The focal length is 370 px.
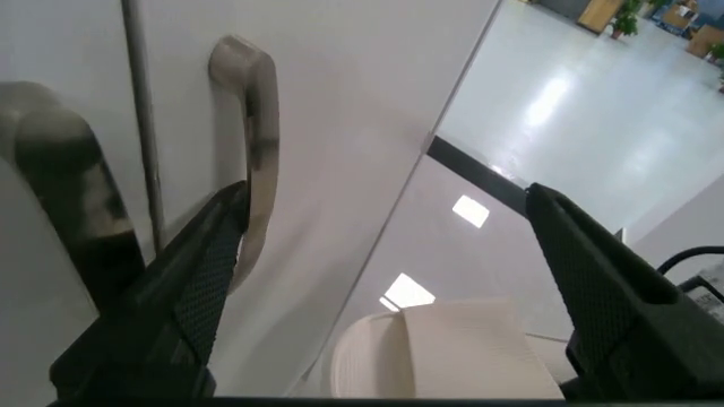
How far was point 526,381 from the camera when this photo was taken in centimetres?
19.3

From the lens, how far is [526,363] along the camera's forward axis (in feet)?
0.659

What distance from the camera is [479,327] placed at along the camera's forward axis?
220 millimetres

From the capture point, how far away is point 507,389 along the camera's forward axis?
19.0 cm

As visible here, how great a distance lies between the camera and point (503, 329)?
21.8 centimetres

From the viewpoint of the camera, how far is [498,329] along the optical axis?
21.8 cm

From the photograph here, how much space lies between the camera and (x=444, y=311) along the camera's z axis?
233 mm
